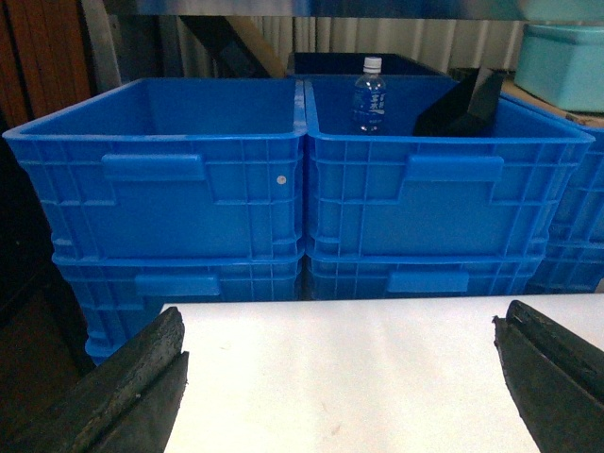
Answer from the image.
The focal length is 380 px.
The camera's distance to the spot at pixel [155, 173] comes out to 39.1 centimeters.
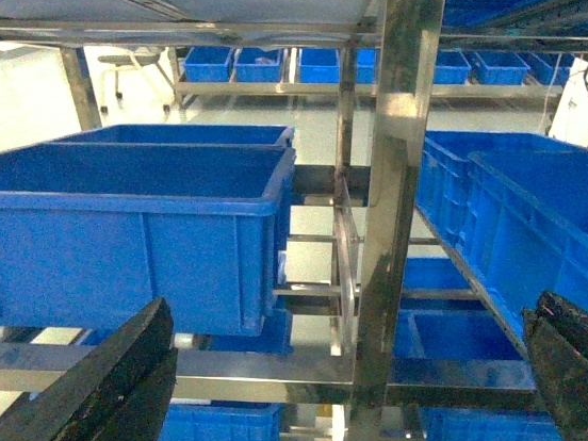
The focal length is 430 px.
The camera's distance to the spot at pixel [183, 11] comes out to 44.1 centimeters.
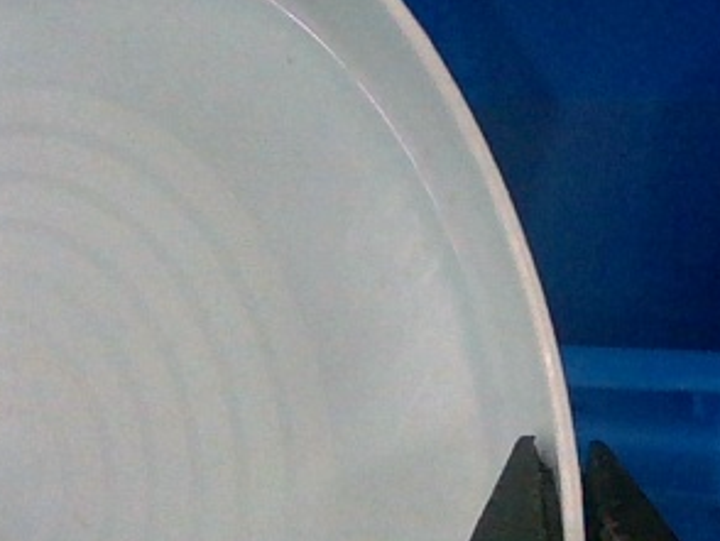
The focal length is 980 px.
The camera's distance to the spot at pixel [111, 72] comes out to 13.4 centimeters.
